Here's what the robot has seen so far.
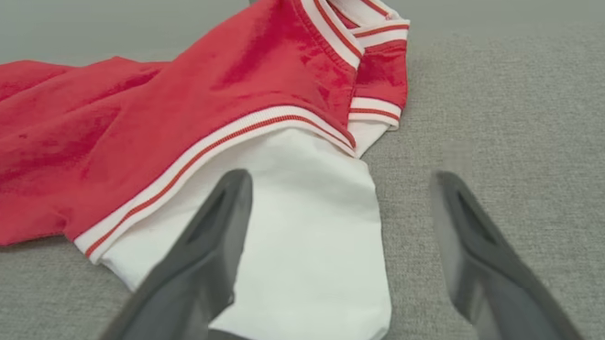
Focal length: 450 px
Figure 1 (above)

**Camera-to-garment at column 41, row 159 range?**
267 mm

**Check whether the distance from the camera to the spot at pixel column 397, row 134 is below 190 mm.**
No

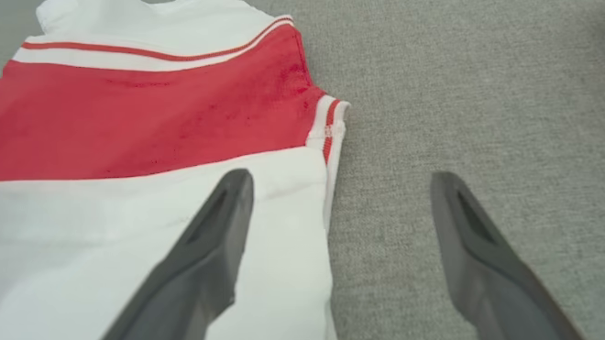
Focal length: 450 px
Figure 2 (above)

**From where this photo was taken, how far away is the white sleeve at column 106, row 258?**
165 mm

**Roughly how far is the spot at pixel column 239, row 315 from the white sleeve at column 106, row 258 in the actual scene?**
56 mm

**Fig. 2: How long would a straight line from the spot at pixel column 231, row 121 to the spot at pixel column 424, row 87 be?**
86 mm

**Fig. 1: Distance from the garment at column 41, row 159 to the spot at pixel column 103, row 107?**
45 mm

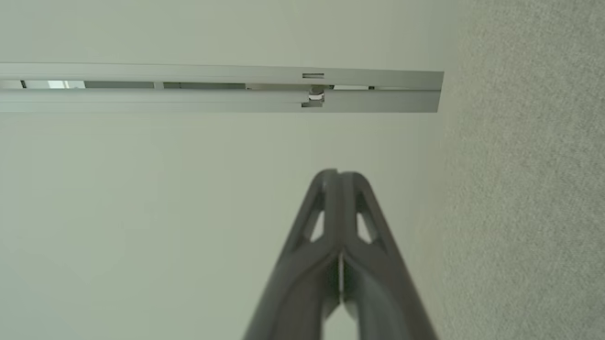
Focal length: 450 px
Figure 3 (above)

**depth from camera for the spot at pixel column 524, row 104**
246 mm

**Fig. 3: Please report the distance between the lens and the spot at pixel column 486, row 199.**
309 mm

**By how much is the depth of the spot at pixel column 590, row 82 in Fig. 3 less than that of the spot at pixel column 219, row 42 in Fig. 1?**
82 mm

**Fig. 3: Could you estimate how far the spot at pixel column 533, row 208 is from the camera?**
240 mm

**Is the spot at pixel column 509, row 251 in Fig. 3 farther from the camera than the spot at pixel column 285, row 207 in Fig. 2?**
Yes

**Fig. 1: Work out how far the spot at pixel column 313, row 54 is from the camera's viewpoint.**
280 mm

